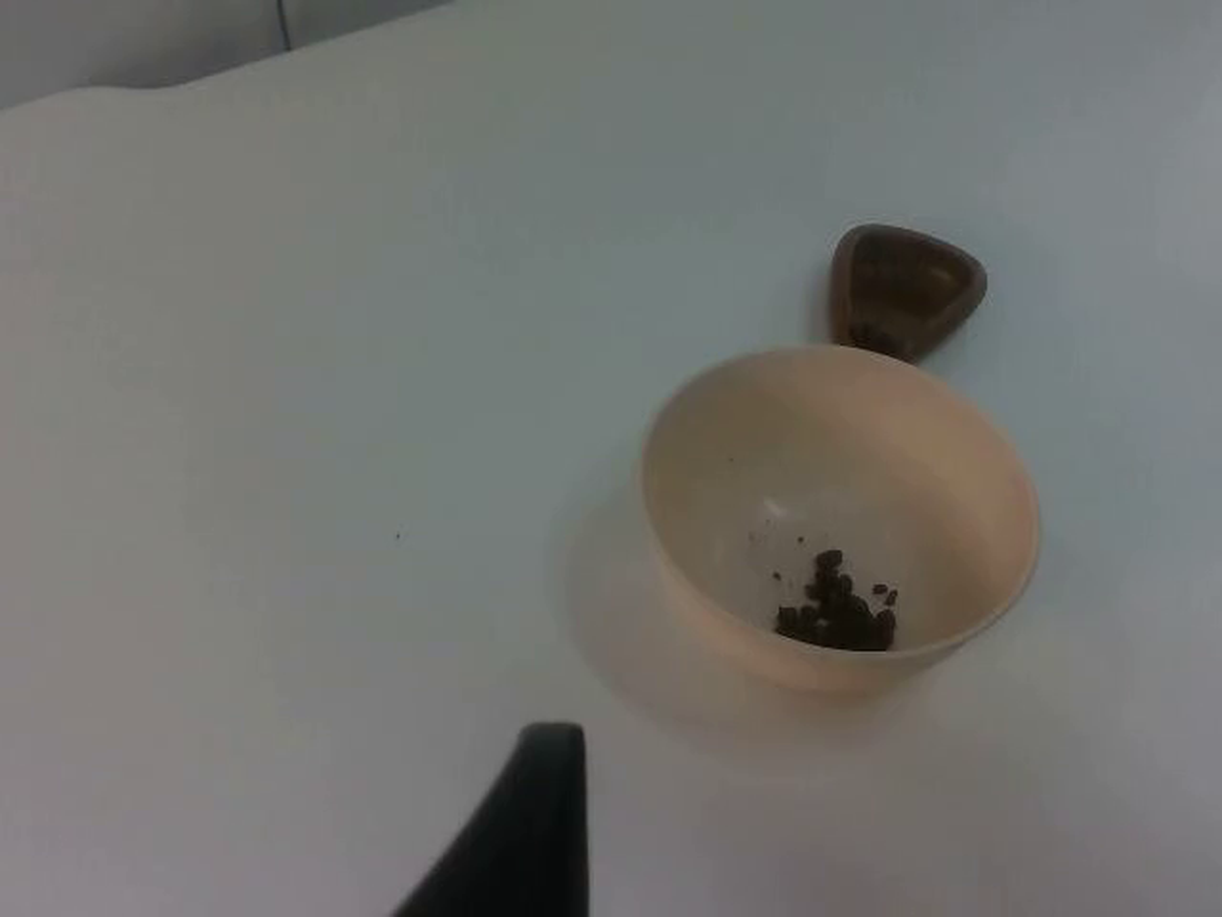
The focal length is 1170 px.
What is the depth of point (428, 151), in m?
0.662
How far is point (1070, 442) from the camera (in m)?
0.536
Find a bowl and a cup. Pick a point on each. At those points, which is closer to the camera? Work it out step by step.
Bowl: at (841, 497), depth ≈ 50.0 cm
Cup: at (907, 287), depth ≈ 58.3 cm
Compare the depths: 50.0 < 58.3
Closer to the camera: bowl
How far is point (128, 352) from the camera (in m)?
0.546
